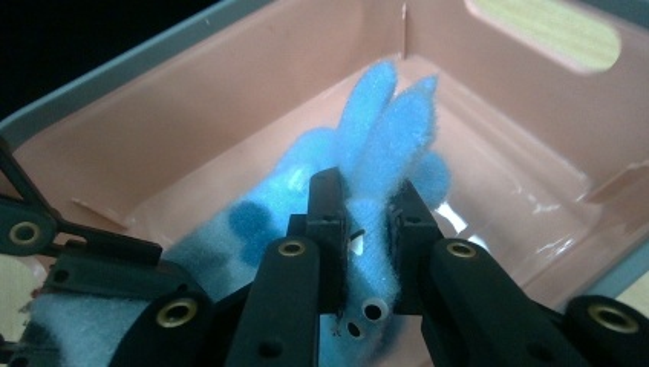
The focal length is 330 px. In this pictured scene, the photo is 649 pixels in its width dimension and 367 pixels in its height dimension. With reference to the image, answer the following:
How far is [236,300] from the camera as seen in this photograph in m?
0.064

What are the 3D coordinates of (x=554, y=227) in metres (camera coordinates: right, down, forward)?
(0.116, 0.022, 0.167)

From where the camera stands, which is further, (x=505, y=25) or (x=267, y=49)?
(x=267, y=49)

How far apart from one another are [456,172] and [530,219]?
1.74 inches

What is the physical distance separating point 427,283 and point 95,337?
0.249 feet

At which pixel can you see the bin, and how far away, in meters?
(152, 92), 0.177 meters

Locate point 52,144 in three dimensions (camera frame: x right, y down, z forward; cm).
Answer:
(-13.8, -2.0, 16.8)

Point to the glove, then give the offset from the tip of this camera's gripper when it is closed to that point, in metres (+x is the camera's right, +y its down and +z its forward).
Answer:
(383, 115), offset (0.006, -0.023, -0.031)

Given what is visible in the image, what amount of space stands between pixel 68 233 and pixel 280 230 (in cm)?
5.3

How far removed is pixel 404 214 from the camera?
76 millimetres

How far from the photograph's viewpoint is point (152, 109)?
183 mm

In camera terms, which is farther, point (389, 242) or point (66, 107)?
point (66, 107)

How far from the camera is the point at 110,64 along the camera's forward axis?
0.162 meters

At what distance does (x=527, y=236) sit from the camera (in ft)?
0.547

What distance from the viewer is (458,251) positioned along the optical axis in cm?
7.0

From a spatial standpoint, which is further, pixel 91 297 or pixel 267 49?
pixel 267 49

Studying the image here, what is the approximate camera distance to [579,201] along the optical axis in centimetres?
17.0

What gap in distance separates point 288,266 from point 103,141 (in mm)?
166

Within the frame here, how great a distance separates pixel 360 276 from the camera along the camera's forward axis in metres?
0.076
